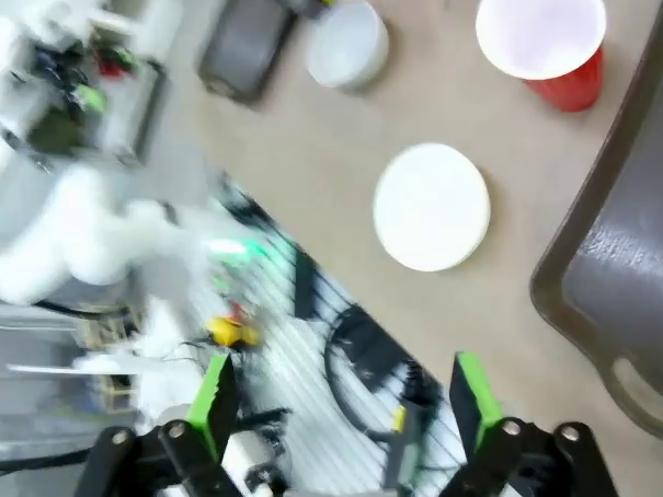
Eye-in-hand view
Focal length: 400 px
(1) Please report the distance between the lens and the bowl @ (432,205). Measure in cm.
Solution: Along the camera's viewing axis, the bowl @ (432,205) is 34.2 centimeters out.
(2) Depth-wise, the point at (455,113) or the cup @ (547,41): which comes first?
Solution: Of the point at (455,113) and the cup @ (547,41), the one in front from the camera's view is the cup @ (547,41).
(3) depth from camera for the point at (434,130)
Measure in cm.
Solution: The estimated depth of the point at (434,130) from the camera is 39.7 centimeters.
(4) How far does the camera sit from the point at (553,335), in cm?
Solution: The point at (553,335) has a depth from the camera of 30.2 centimeters.
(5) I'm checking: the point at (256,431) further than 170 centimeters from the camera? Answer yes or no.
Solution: No
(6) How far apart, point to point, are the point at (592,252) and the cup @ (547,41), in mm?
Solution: The real-world distance between the point at (592,252) and the cup @ (547,41) is approximately 177 millimeters.
